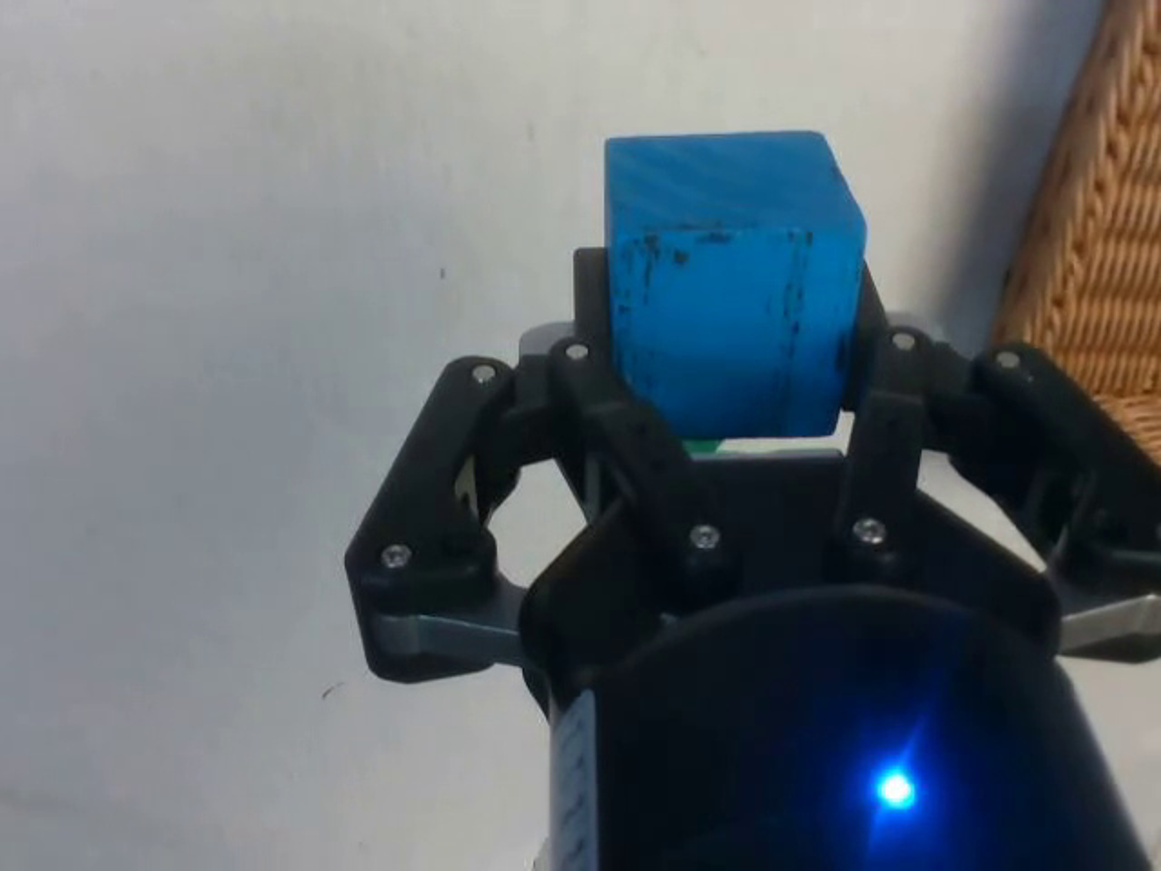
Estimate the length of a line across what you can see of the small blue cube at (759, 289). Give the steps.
Physical size ≈ 4.1 cm
Opposite edges: (611, 294), (861, 286)
Size in the image = √((861 - 611)² + (294 - 286)²) = 250 px
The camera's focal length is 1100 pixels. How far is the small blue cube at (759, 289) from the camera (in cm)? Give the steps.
Depth = focal length · physical size / size in the image = 1100 · 4.1 / 250 = 18.0 cm
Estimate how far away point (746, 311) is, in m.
0.18
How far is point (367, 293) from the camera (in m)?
0.46
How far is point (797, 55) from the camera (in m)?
0.43
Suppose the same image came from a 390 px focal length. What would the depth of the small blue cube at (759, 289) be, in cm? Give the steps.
Depth = focal length · physical size / size in the image = 390 · 4.1 / 250 = 6.4 cm
